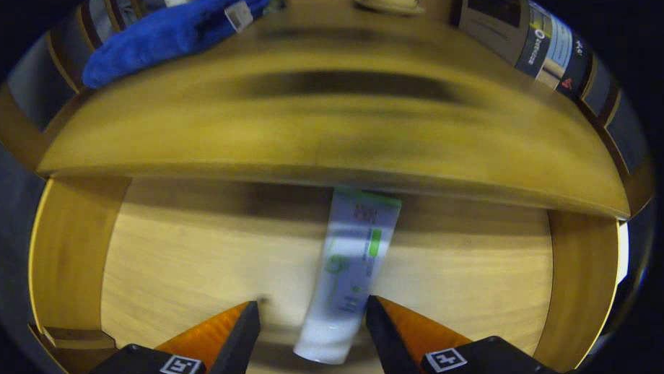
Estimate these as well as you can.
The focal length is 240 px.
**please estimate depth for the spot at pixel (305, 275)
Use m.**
0.167 metres

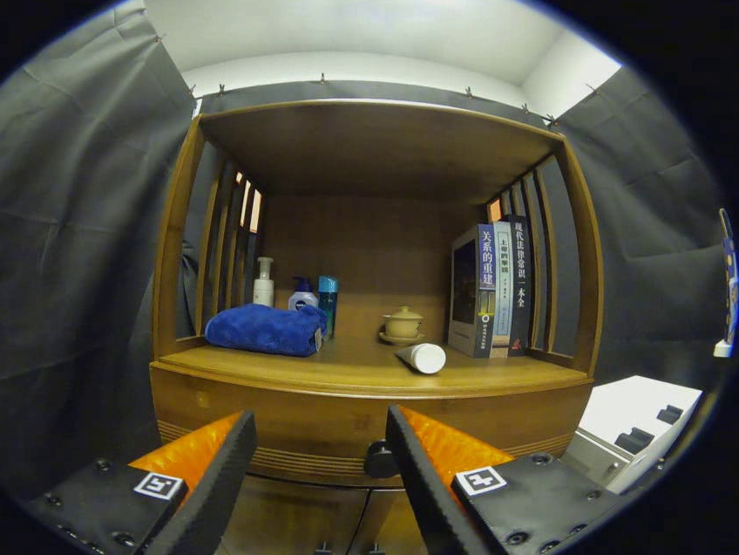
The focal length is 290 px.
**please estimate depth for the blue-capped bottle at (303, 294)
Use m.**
0.572 metres

